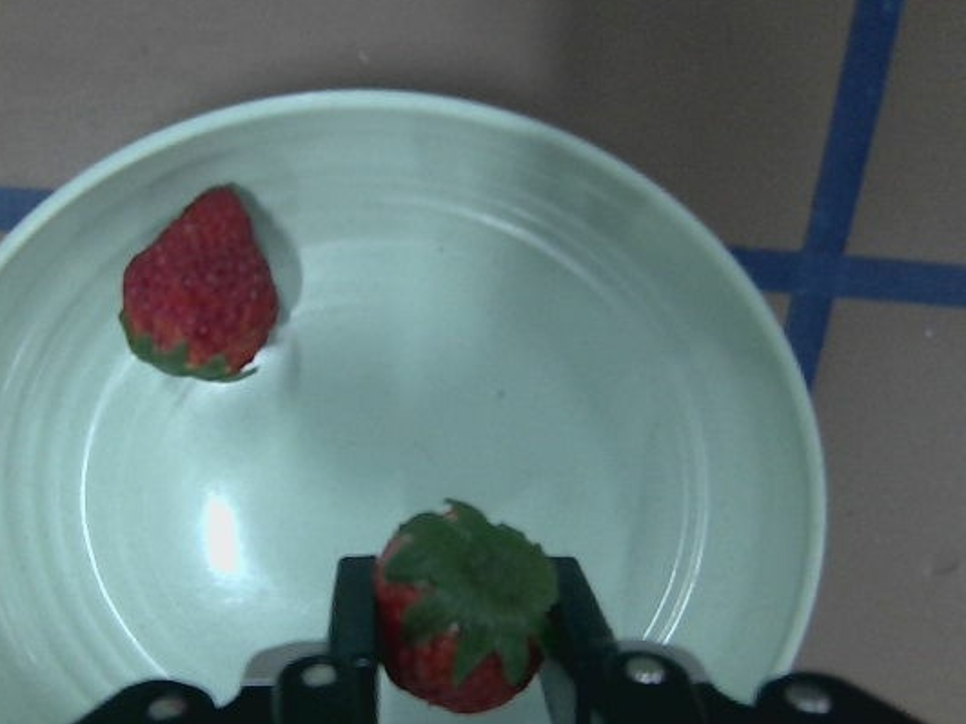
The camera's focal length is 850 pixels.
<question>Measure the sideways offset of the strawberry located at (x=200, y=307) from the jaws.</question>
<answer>Left by 5.0 cm.</answer>
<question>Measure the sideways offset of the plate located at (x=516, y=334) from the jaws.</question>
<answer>Right by 1.3 cm.</answer>
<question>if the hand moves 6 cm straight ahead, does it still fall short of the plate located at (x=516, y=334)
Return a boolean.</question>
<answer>False</answer>
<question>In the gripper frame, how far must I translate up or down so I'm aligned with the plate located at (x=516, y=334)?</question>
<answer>Up by 4.7 cm.</answer>
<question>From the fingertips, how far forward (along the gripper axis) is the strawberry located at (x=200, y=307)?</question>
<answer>1.5 cm.</answer>
